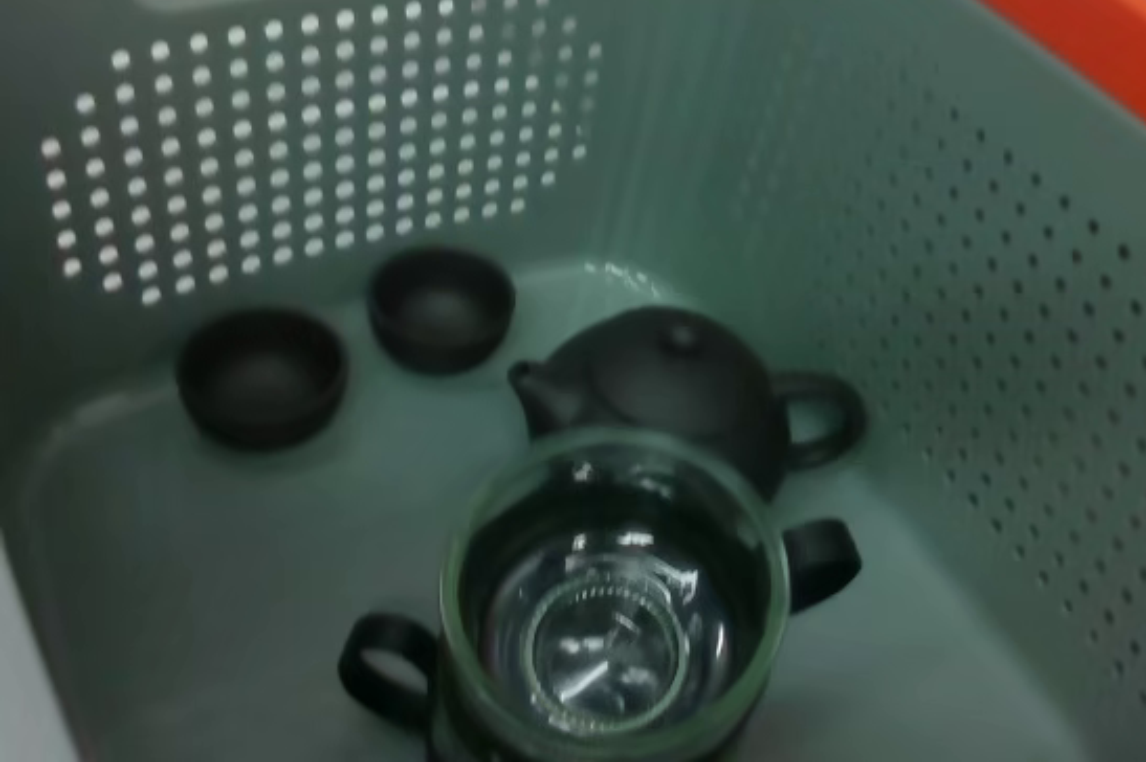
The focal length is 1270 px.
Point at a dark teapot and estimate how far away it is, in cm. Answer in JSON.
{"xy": [667, 369], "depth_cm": 37.8}
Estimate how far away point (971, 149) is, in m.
0.352
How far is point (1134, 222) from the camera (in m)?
0.315
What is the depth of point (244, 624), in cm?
34.6
